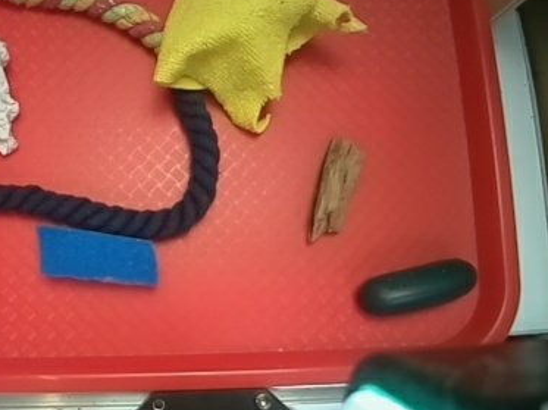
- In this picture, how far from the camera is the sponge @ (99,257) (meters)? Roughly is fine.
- 0.27 m
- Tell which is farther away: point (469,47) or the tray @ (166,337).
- Point (469,47)
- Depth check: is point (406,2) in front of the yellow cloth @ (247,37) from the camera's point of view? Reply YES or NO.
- NO
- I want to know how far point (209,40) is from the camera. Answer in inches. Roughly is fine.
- 11 in
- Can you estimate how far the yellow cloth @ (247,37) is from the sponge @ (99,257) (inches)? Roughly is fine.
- 6 in
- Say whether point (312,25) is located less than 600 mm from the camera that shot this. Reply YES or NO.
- YES
